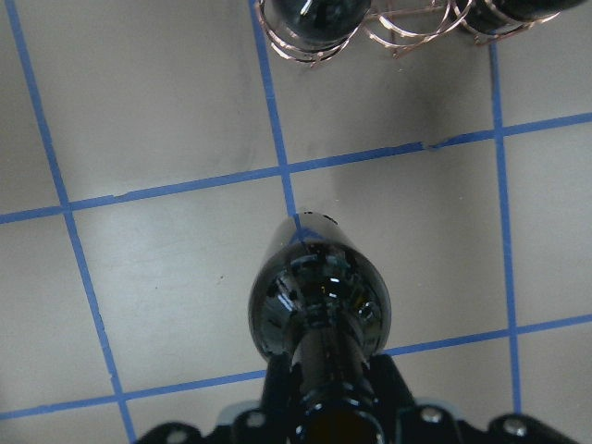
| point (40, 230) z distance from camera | 47.3cm |
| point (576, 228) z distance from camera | 49.1cm |
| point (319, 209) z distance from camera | 47.7cm |
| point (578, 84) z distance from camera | 45.7cm |
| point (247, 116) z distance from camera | 45.4cm |
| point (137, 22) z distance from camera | 43.2cm |
